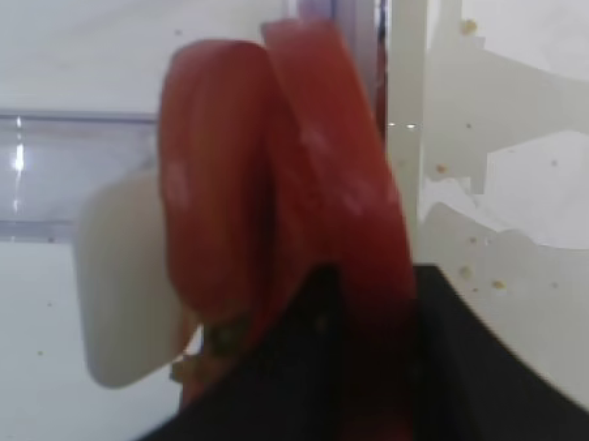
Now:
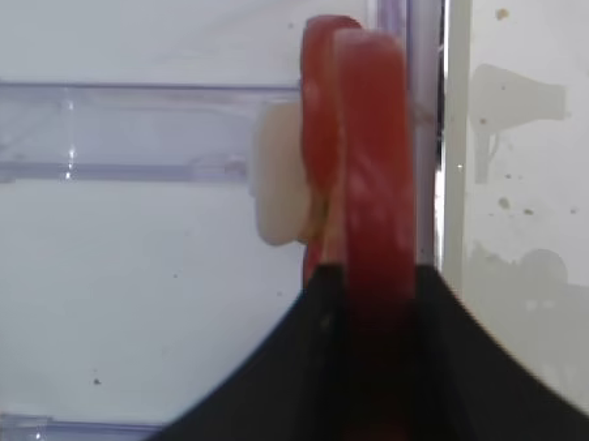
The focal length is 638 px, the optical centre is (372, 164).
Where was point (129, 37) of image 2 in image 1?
out of view
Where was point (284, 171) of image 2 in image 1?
[132, 283]
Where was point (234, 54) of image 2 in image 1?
[98, 72]
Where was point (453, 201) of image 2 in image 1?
hidden
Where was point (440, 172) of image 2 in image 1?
hidden
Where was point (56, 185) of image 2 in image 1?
out of view
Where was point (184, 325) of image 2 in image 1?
[56, 412]
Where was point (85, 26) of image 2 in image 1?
out of view
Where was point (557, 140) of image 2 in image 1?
[537, 195]
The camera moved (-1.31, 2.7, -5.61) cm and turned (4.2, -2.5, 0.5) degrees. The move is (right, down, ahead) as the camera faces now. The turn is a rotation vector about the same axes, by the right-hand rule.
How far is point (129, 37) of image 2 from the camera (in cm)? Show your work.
In image 1: out of view, so can't triangulate
Depth by eye ≈ 21.6 cm
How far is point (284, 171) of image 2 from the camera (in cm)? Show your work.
In image 1: (132, 283)
Lens distortion: small
Without the rotation = (132, 283) rotated by (-4.2, 2.5, -0.5) degrees = (161, 332)
Parallax in y = 332 - 171 = 161 px
Pixels from centre = 332 - 164 = 168 px
Depth = (focal length · move down - pixels from centre · move ahead) / parallax = (638 · 2.7 - 168 · (-5.61)) / 161 = (1722.6 - (-942.48)) / 161 = 2665.08 / 161 = 16.6 cm
